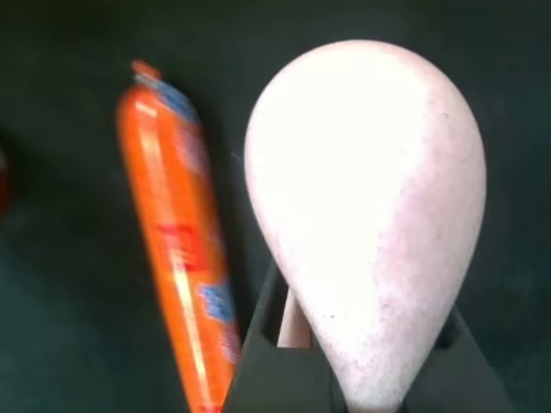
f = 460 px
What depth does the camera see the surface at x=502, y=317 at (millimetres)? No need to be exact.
approximately 212 mm
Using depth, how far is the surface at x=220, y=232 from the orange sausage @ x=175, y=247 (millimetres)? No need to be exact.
approximately 28 mm
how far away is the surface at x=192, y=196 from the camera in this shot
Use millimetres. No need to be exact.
approximately 184 mm
